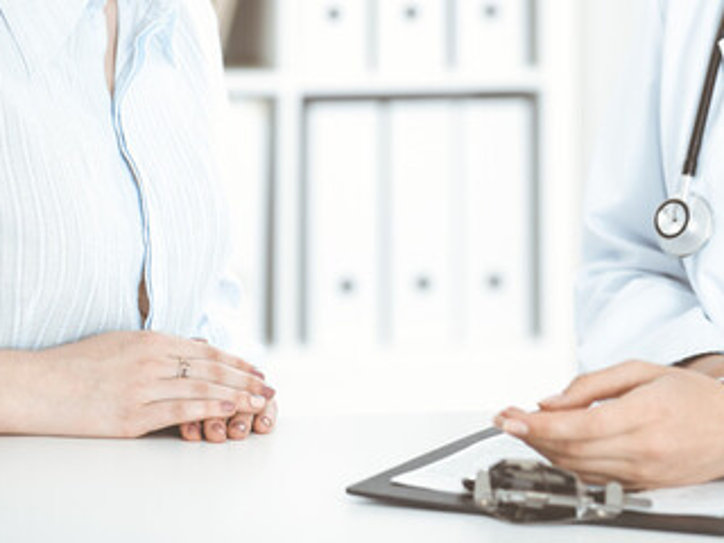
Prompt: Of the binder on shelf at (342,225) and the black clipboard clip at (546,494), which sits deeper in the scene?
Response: The binder on shelf.

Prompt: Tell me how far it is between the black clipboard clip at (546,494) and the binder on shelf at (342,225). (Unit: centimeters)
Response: 158.3 cm.

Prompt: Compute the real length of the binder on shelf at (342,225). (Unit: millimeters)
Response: 349 mm.

